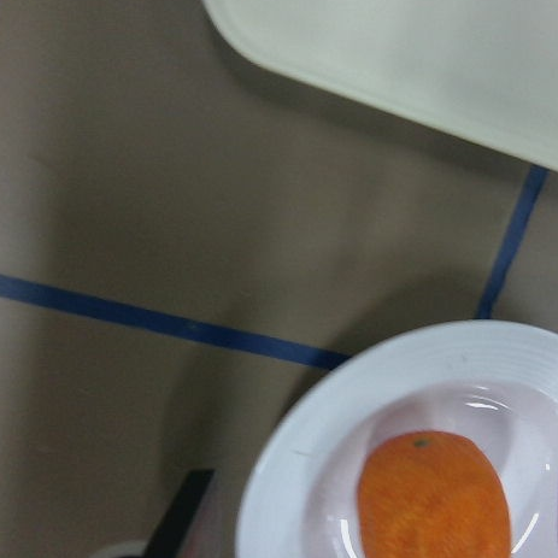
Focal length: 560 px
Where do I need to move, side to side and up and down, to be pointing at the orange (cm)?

2.6cm to the right and 4.6cm down

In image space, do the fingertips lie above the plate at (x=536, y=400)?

no

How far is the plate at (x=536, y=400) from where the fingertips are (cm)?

14.7cm

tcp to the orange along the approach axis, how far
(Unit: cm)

8.1cm

